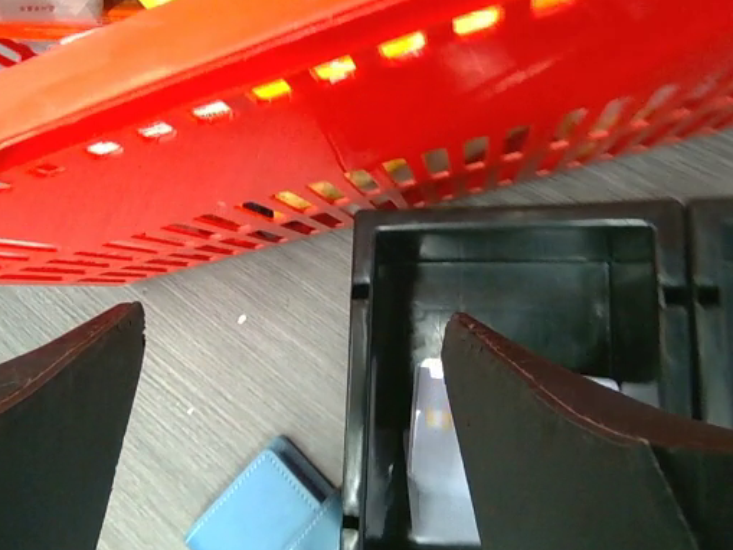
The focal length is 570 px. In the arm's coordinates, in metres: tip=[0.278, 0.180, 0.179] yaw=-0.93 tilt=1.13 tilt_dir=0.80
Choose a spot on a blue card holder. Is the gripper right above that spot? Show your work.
Blue card holder: at (267, 540)
Spot straight below the gripper: (362, 342)
Gap right in the image ~ -0.065 m
Gap up in the image ~ -0.094 m
Image right, in the arm's axes = (cos(yaw), sin(yaw)) = (cos(-0.93), sin(-0.93)) = (0.598, -0.802)
Image up, in the arm's axes = (-sin(yaw), cos(yaw)) = (0.802, 0.598)
Move = gap right * image right + gap up * image up = -0.065 * (0.598, -0.802) + (-0.094) * (0.802, 0.598) = (-0.114, -0.004) m
Target = tip + move = (0.278, 0.180) + (-0.114, -0.004) = (0.164, 0.176) m
Distance to move = sqrt((-0.114)**2 + (-0.004)**2) = 0.114 m
Lined up (within 0.02 m)? 0.114 >= 0.02, so no
